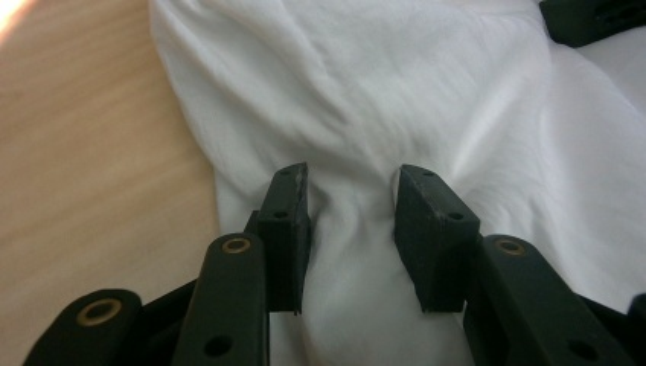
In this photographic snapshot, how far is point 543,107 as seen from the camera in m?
0.139

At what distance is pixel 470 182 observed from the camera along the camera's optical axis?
4.42 inches

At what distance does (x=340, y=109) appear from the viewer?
112 mm

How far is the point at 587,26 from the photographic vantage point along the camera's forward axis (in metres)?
0.165

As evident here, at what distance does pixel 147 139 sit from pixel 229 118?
0.037m

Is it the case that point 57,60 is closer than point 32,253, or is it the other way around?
point 32,253

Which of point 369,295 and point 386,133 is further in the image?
point 386,133

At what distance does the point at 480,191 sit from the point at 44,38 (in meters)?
0.198

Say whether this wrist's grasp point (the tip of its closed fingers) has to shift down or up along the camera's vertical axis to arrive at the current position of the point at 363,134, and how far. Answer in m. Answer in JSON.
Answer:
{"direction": "up", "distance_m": 0.023}

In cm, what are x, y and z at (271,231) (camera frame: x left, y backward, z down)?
(1.1, -7.4, 1.1)

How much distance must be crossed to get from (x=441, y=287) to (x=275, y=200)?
0.044 metres

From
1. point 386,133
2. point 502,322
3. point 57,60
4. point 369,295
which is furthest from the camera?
point 57,60

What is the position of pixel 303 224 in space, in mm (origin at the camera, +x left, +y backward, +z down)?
(5, -88, 11)

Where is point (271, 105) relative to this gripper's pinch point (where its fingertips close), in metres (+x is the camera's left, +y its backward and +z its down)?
(0.027, -0.001, -0.034)

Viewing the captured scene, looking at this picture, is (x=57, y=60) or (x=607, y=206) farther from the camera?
(x=57, y=60)

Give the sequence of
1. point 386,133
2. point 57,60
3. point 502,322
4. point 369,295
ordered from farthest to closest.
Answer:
point 57,60 > point 386,133 > point 369,295 > point 502,322

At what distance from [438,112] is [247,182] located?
0.074 meters

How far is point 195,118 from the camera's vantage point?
0.378 ft

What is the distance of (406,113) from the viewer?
0.119 meters

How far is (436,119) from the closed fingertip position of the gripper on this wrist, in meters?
0.045

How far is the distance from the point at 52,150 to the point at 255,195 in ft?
0.281

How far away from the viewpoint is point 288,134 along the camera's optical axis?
0.109m

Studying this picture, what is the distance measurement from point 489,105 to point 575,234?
55mm

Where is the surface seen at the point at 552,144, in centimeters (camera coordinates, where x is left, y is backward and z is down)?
(-9.0, -12.9, -1.5)

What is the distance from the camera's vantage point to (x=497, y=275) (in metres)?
0.060

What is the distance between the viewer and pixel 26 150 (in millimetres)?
124

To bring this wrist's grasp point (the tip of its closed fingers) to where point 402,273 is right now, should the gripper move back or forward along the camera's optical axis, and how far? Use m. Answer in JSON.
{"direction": "back", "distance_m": 0.021}
